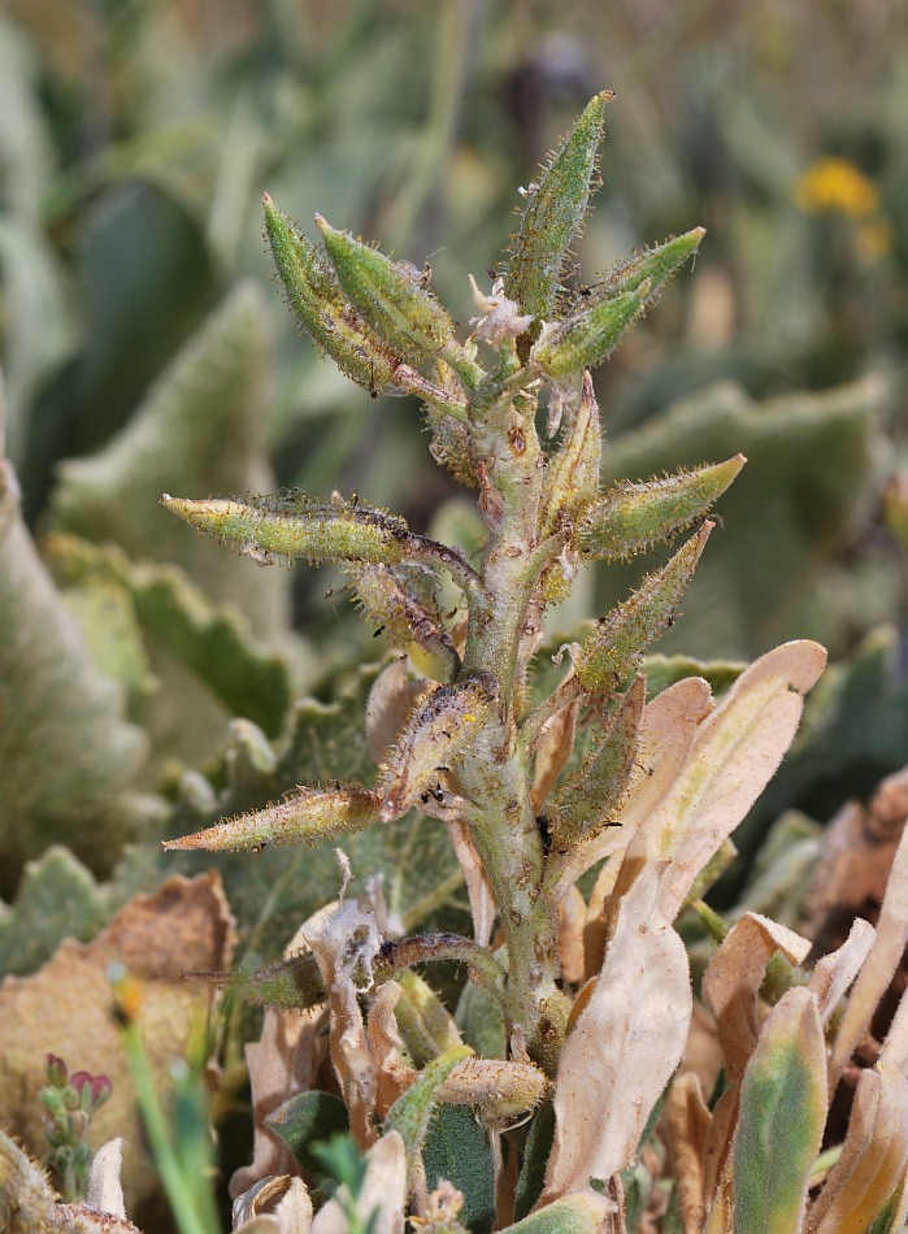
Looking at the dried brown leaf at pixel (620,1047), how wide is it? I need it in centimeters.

0.7 centimeters

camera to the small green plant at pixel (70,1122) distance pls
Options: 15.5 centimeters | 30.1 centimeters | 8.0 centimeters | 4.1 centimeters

15.5 centimeters

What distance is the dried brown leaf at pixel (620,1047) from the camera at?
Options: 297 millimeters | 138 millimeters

138 millimeters

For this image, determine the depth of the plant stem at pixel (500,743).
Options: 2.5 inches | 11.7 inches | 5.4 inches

5.4 inches

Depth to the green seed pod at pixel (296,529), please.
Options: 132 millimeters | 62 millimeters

132 millimeters

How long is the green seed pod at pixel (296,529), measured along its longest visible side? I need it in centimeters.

1.4 centimeters

